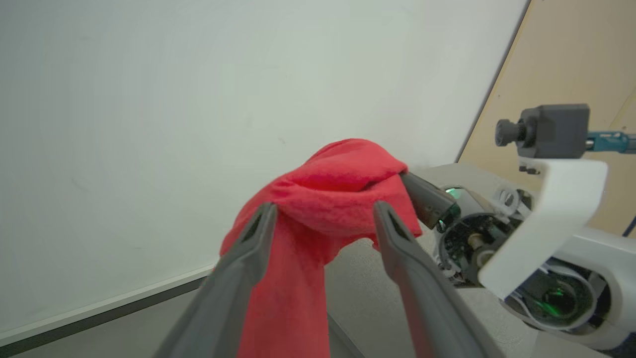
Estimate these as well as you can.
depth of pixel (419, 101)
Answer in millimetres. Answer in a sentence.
The camera sees pixel (419, 101) at a depth of 996 millimeters.

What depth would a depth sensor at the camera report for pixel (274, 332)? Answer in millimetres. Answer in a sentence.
From where the picture was taken, pixel (274, 332) is about 116 millimeters away.

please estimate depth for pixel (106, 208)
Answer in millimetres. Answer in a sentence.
Pixel (106, 208) is at a depth of 450 millimeters.

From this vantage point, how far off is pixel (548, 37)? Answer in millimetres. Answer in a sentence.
The distance between the lens and pixel (548, 37) is 1015 millimeters.

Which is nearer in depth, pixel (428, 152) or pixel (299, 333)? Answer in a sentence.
Comparing how far pixel (428, 152) and pixel (299, 333) are from the camera, the nearer is pixel (299, 333).

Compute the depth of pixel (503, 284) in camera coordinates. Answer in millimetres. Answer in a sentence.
The photo places pixel (503, 284) at a depth of 117 millimeters.

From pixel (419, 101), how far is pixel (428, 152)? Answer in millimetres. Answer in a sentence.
Measured point to point, pixel (419, 101) and pixel (428, 152) are 364 millimeters apart.

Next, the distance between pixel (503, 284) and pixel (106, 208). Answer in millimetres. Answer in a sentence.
The segment joining pixel (503, 284) and pixel (106, 208) has a length of 591 millimeters.

